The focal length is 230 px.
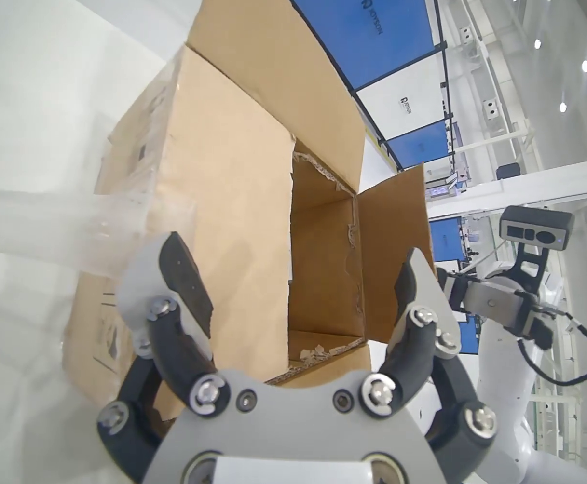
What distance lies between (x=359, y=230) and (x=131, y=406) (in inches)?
13.96

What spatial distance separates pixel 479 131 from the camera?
409.3 centimetres

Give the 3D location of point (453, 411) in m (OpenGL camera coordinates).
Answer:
(0.047, -0.050, -0.065)

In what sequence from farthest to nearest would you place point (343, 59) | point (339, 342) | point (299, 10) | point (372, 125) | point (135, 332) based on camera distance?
point (372, 125), point (343, 59), point (299, 10), point (339, 342), point (135, 332)

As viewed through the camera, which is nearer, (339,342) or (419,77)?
(339,342)

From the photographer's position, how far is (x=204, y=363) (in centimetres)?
7.0

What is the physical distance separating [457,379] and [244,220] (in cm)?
14.2

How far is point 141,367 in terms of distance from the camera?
0.258 ft

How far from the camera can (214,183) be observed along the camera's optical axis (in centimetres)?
15.0

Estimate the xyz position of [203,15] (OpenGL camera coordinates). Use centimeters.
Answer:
(-6.5, 16.2, -15.3)

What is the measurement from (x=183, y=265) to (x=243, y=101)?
146 millimetres

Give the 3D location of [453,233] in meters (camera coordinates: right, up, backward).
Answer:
(3.391, 0.178, -4.783)

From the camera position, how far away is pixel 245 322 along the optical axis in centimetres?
15.8

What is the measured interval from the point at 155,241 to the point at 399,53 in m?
2.81

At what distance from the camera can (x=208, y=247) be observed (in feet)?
0.47

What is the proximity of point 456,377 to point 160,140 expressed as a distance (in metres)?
0.18

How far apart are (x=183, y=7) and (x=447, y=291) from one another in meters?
1.52

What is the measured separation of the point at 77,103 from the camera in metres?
0.22

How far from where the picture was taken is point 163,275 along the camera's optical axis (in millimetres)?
84

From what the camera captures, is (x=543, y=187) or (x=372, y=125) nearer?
(x=372, y=125)

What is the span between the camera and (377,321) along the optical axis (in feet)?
1.10

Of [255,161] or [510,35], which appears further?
[510,35]

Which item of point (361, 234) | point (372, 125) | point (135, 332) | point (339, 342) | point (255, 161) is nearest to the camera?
point (135, 332)
